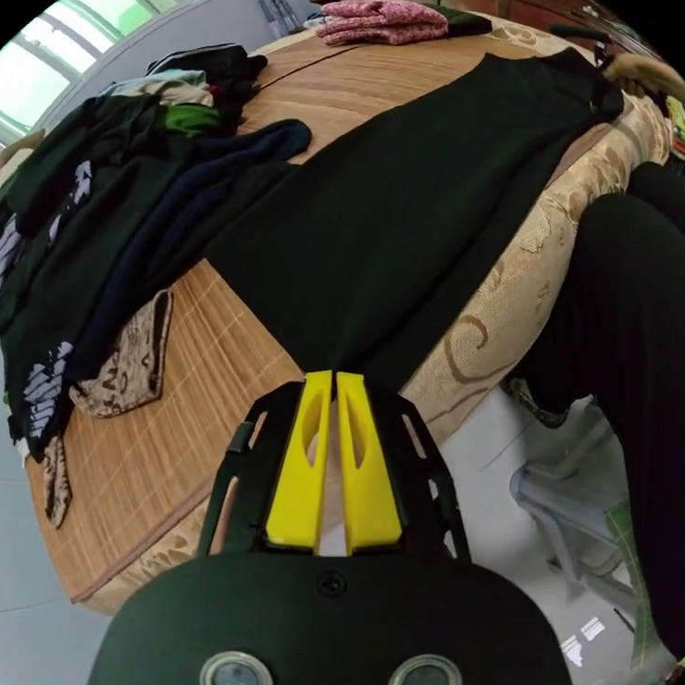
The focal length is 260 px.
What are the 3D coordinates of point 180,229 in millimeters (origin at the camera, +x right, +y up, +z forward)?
(-292, 219, 408)

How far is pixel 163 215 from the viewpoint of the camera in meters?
0.388

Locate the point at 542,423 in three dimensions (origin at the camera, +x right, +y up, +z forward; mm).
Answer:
(760, -274, 783)

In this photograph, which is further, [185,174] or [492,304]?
[185,174]

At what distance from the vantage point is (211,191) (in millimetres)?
419

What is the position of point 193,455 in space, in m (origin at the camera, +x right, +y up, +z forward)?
(-0.217, -0.158, 0.315)

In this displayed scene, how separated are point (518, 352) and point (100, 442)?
33.64 inches

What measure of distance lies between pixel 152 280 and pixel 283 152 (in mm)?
376

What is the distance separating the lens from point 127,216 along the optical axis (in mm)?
381

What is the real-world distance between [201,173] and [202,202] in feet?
0.217

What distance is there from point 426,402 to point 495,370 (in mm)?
137

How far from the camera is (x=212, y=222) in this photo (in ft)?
1.373

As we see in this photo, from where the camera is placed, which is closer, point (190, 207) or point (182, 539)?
point (182, 539)

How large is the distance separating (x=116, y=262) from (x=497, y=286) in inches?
24.73

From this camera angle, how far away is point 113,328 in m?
0.419

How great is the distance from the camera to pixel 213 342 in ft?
1.196

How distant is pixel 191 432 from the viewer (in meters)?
0.328

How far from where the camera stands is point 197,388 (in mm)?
348

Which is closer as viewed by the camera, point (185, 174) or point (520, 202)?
point (520, 202)

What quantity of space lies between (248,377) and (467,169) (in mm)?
443

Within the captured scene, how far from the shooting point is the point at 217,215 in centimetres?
42.1
